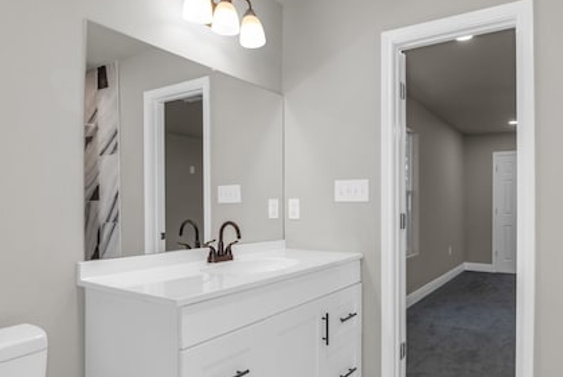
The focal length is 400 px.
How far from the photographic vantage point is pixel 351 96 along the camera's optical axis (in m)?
2.30

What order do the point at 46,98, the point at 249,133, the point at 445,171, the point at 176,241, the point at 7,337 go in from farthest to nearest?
the point at 445,171
the point at 249,133
the point at 176,241
the point at 46,98
the point at 7,337

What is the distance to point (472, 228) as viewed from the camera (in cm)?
674

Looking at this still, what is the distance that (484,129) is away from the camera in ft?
20.9

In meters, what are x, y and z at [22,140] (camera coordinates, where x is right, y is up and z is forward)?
(-0.86, 0.16, 1.47)

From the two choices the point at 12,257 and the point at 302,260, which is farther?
the point at 302,260

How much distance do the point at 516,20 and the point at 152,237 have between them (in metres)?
1.94

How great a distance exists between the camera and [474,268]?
662 cm

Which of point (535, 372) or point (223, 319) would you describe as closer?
point (223, 319)

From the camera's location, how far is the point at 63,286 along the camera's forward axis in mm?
1551

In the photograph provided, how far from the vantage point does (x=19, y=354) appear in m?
1.22

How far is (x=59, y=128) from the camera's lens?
157 centimetres

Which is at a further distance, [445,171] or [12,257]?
[445,171]

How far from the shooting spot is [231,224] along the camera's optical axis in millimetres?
2234

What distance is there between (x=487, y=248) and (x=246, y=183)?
5.76 meters

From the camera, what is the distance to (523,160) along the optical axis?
1.72m

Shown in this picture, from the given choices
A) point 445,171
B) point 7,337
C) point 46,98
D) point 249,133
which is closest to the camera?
point 7,337

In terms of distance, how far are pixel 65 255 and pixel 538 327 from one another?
1987 millimetres

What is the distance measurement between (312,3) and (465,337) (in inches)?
115

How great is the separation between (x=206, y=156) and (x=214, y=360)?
3.60 ft

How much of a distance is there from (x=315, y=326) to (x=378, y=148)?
39.3 inches

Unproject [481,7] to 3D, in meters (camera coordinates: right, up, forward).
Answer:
(0.98, 0.88, 1.88)

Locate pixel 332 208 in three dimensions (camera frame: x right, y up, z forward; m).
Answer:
(0.31, -0.12, 2.35)
